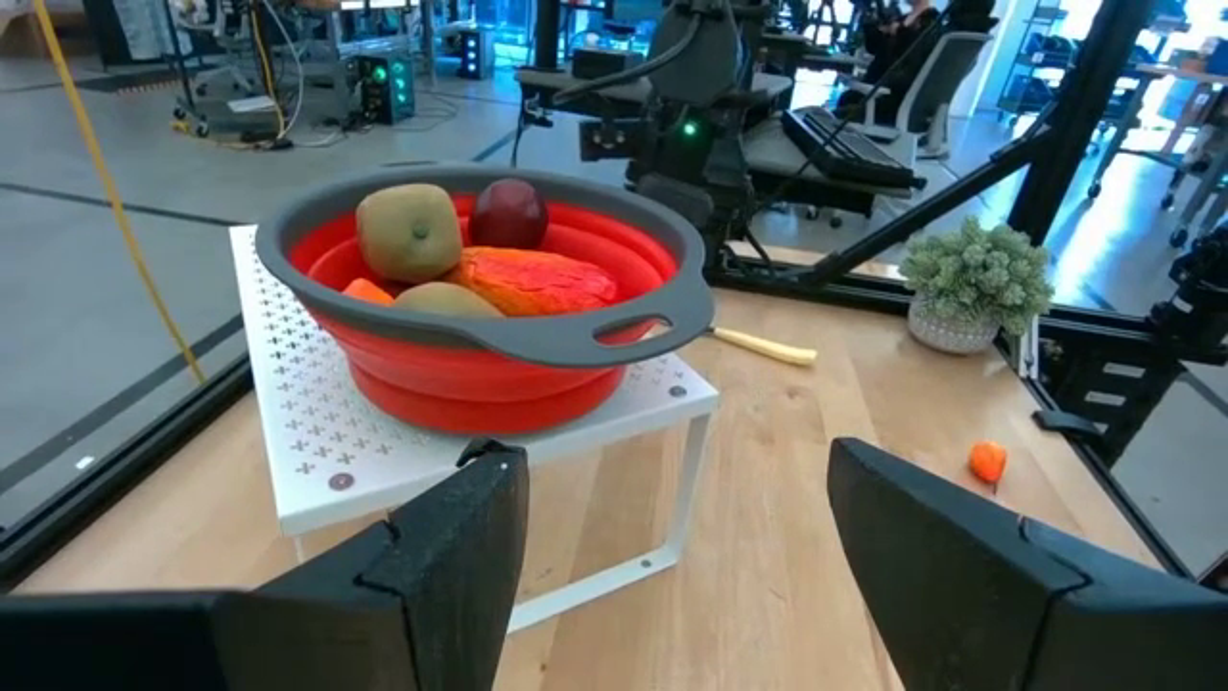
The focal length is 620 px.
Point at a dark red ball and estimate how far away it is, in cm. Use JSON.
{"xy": [509, 219], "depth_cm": 33.8}
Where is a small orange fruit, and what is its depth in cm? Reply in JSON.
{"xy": [987, 459], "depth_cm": 50.6}
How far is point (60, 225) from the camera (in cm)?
271.3
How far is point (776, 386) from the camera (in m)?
0.604
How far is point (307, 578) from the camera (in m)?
0.061
